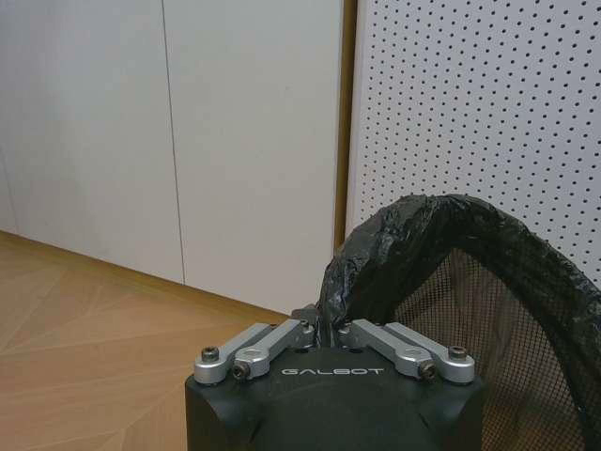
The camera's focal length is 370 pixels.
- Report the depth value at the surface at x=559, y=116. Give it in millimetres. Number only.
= 506
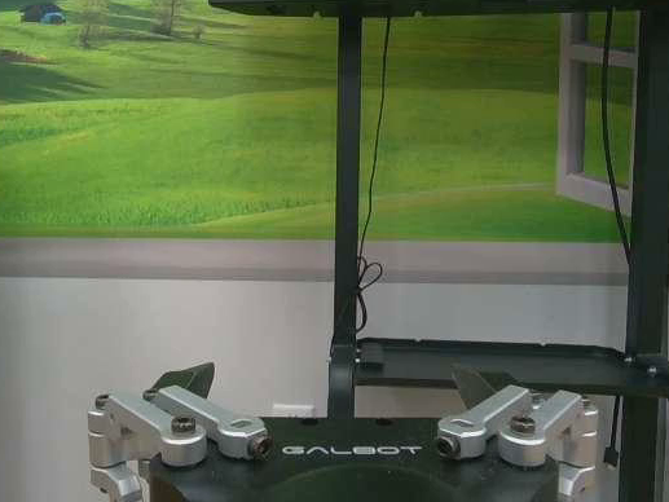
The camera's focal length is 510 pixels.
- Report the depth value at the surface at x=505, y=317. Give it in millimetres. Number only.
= 1029
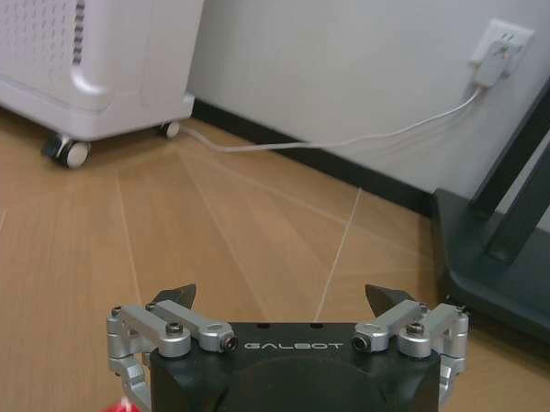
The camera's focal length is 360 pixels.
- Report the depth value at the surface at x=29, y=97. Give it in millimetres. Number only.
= 540
